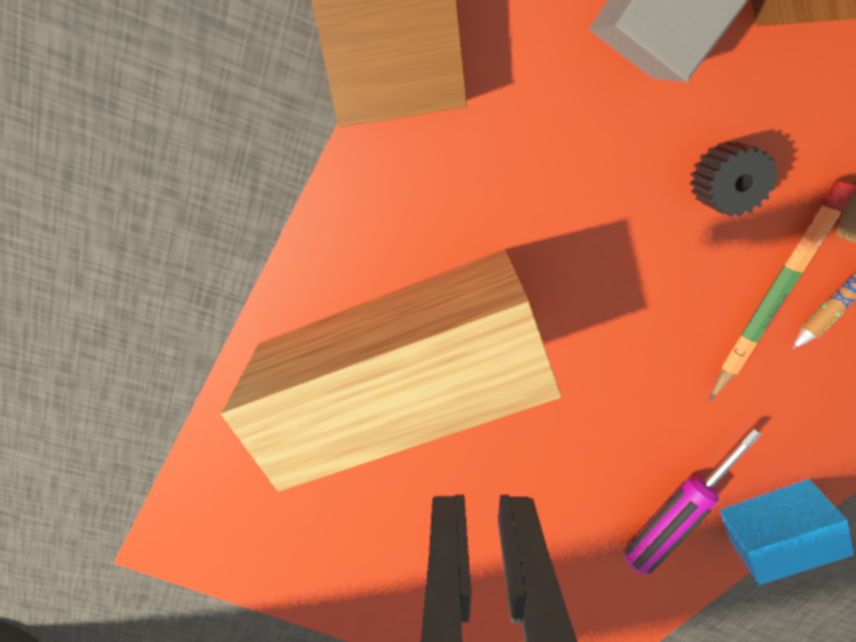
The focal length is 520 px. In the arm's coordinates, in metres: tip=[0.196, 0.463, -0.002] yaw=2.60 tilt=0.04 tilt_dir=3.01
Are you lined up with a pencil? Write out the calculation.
Pencil: pixel (785, 280)
Spot straight below the gripper: (459, 361)
Error right in the image ≈ 0.153 m
Error up in the image ≈ 0.013 m
Image right, in the arm's axes = (cos(yaw), sin(yaw)) = (cos(2.60), sin(2.60)) = (-0.857, 0.516)
Image up, in the arm's axes = (-sin(yaw), cos(yaw)) = (-0.516, -0.857)
Move = error right × image right + error up × image up = 0.153 × (-0.857, 0.516) + 0.013 × (-0.516, -0.857) = (-0.138, 0.068) m
New position = tip + move = (0.196, 0.463) + (-0.138, 0.068) = (0.058, 0.531) m
Length of the move = √((-0.138)² + 0.068²) = 0.154 m
Lined up (within 0.02 m)? 0.154 ≥ 0.02, so no
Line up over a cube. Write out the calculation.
Cube: pixel (665, 32)
Spot straight below the gripper: (459, 361)
Error right in the image ≈ 0.065 m
Error up in the image ≈ 0.111 m
Image right, in the arm's axes = (cos(yaw), sin(yaw)) = (cos(2.60), sin(2.60)) = (-0.857, 0.516)
Image up, in the arm's axes = (-sin(yaw), cos(yaw)) = (-0.516, -0.857)
Move = error right × image right + error up × image up = 0.065 × (-0.857, 0.516) + 0.111 × (-0.516, -0.857) = (-0.113, -0.062) m
New position = tip + move = (0.196, 0.463) + (-0.113, -0.062) = (0.083, 0.401) m
Length of the move = √((-0.113)² + (-0.062)²) = 0.129 m
Lined up already (within 0.02 m)? 0.129 ≥ 0.02, so no
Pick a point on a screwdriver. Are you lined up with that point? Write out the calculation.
Screwdriver: pixel (680, 514)
Spot straight below the gripper: (459, 361)
Error right in the image ≈ 0.133 m
Error up in the image ≈ -0.126 m
Image right, in the arm's axes = (cos(yaw), sin(yaw)) = (cos(2.60), sin(2.60)) = (-0.857, 0.516)
Image up, in the arm's axes = (-sin(yaw), cos(yaw)) = (-0.516, -0.857)
Move = error right × image right + error up × image up = 0.133 × (-0.857, 0.516) + (-0.126) × (-0.516, -0.857) = (-0.049, 0.177) m
New position = tip + move = (0.196, 0.463) + (-0.049, 0.177) = (0.147, 0.640) m
Length of the move = √((-0.049)² + 0.177²) = 0.184 m
Lined up (within 0.02 m)? 0.184 ≥ 0.02, so no
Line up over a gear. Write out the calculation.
Gear: pixel (724, 174)
Spot straight below the gripper: (459, 361)
Error right in the image ≈ 0.106 m
Error up in the image ≈ 0.063 m
Image right, in the arm's axes = (cos(yaw), sin(yaw)) = (cos(2.60), sin(2.60)) = (-0.857, 0.516)
Image up, in the arm's axes = (-sin(yaw), cos(yaw)) = (-0.516, -0.857)
Move = error right × image right + error up × image up = 0.106 × (-0.857, 0.516) + 0.063 × (-0.516, -0.857) = (-0.123, 0.001) m
New position = tip + move = (0.196, 0.463) + (-0.123, 0.001) = (0.073, 0.464) m
Length of the move = √((-0.123)² + 0.001²) = 0.123 m
Lined up already (within 0.02 m)? 0.123 ≥ 0.02, so no
